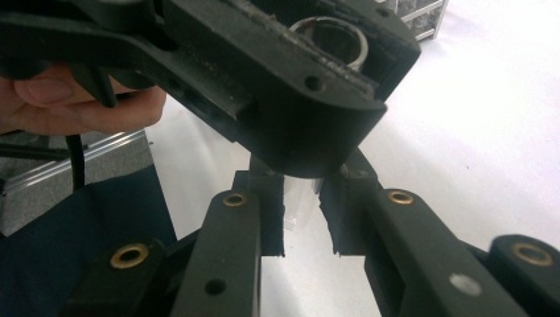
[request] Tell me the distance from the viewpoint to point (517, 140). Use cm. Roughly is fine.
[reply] 22 centimetres.
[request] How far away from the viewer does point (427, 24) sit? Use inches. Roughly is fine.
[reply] 11 inches.
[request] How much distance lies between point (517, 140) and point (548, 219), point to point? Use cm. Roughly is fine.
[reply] 7 centimetres.
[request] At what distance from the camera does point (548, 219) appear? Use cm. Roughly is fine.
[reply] 18 centimetres.
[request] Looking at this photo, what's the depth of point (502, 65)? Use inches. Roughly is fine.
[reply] 11 inches.
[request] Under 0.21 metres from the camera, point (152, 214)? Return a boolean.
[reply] False
